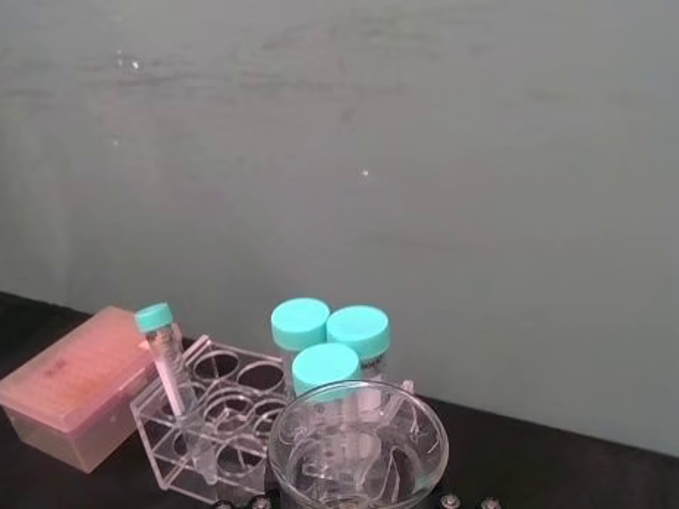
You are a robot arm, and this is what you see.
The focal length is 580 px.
Comparing how far the spot at (565,459) and the spot at (464,292) are from the camera, the farther is the spot at (464,292).
Measured from the camera, the spot at (446,203) is 676 mm away.
The depth at the spot at (506,214) is 652 mm.
Looking through the camera, the spot at (160,138) is about 819 mm away.
By my estimate, the spot at (12,214) is 1088 mm from the camera.
The photo places the spot at (653,401) at a depth of 687 mm.
